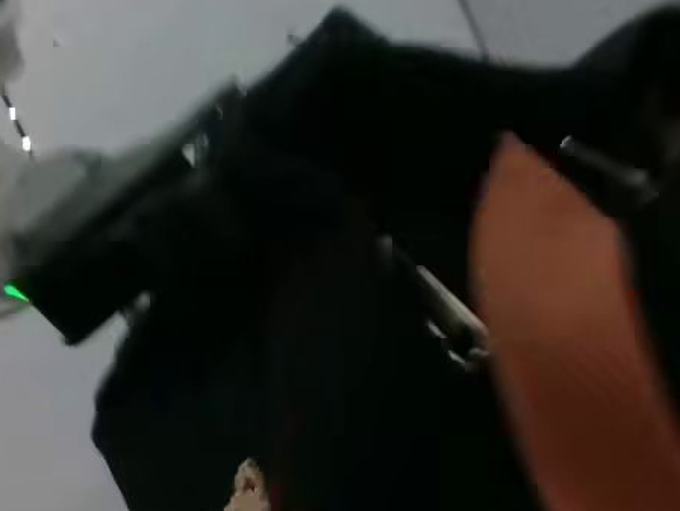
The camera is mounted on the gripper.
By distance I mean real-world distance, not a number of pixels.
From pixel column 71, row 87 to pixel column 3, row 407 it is 23 cm.
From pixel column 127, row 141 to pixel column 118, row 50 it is 7 cm.
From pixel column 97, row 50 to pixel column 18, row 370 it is 24 cm.
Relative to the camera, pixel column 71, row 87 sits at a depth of 68 cm.
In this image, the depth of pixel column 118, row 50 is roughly 69 cm.
